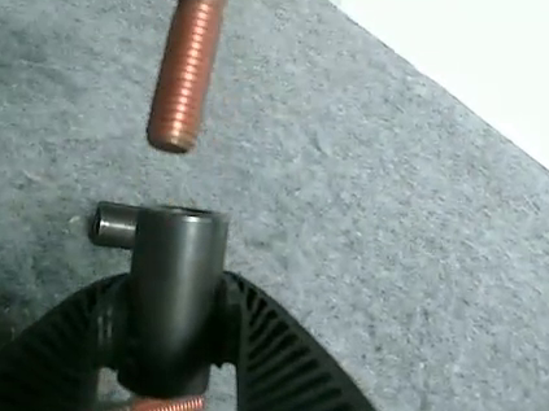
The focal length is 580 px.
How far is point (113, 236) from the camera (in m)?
0.22
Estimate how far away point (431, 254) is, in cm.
29.9
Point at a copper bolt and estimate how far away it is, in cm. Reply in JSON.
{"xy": [184, 70], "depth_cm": 11.7}
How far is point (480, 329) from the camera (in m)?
0.28
